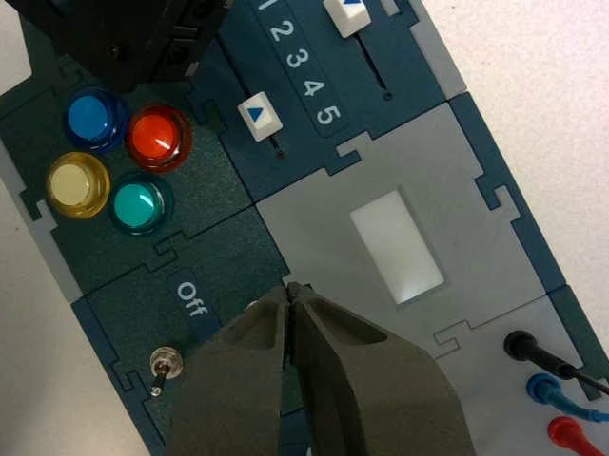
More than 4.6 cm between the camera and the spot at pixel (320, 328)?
yes

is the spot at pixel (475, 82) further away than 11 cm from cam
yes

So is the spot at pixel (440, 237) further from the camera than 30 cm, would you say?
no

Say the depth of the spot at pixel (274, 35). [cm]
18.7 cm

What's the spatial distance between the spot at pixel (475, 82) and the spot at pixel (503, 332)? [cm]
16.4 cm

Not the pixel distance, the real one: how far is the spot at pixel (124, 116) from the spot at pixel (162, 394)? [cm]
14.1 cm

